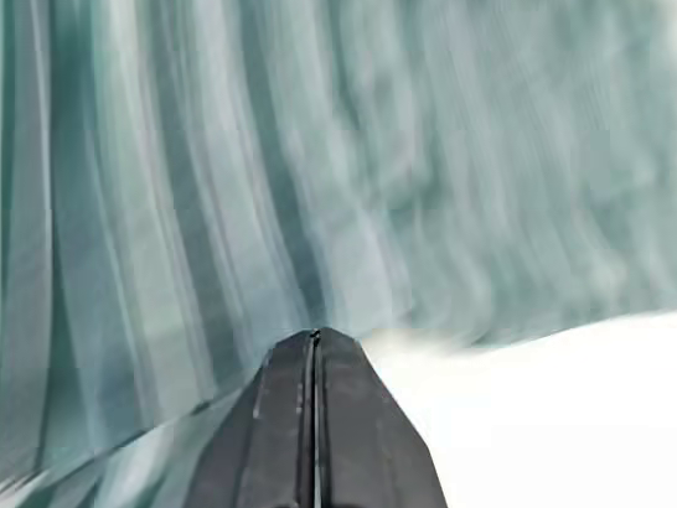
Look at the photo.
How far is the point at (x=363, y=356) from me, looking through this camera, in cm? The depth is 7.6 centimeters.
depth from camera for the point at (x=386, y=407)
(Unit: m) It's 0.063 meters away.
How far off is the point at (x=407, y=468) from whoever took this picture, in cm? The point at (x=407, y=468) sits about 5.4 centimeters away.
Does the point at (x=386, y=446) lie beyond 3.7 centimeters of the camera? yes
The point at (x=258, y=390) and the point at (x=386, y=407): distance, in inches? Close to 0.9 inches.
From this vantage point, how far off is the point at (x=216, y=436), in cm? 5.7 centimeters, roughly.
